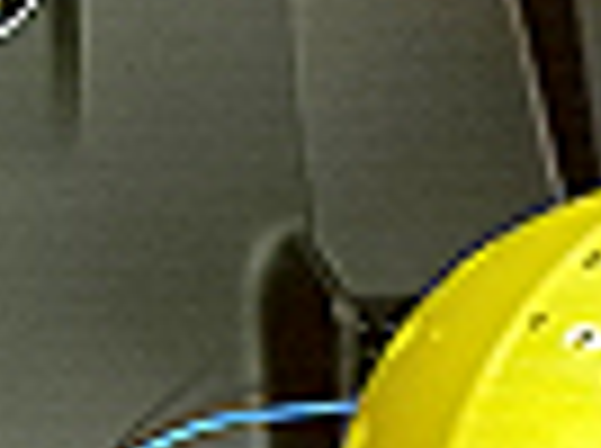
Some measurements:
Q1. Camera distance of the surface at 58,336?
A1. The depth of the surface at 58,336 is 0.40 metres.

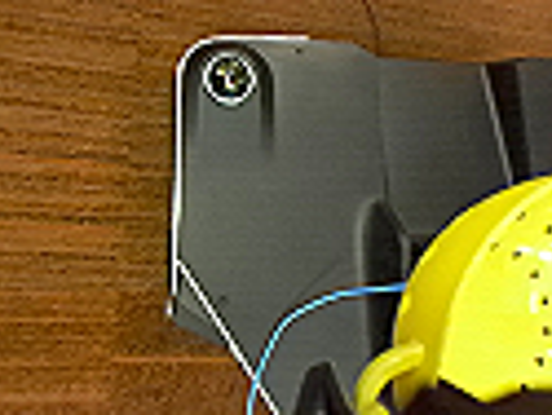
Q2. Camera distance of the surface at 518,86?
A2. The depth of the surface at 518,86 is 0.50 metres.

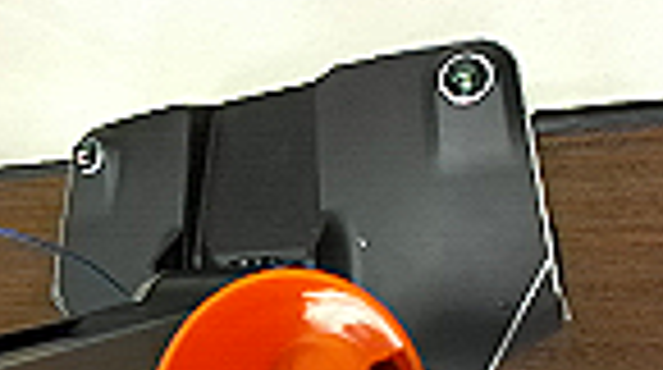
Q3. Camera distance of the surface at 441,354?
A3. The depth of the surface at 441,354 is 0.38 metres.

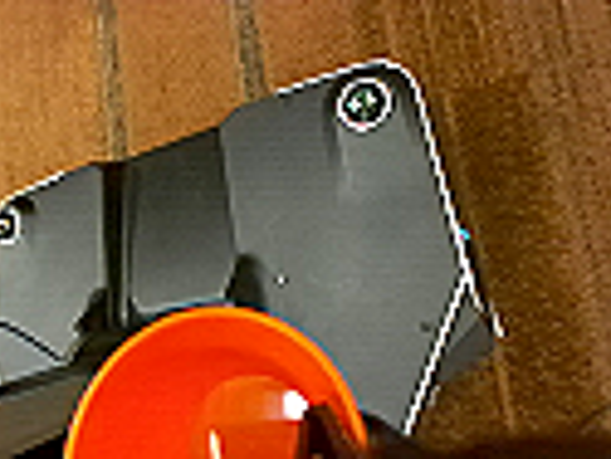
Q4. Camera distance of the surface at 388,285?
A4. The depth of the surface at 388,285 is 0.44 metres.

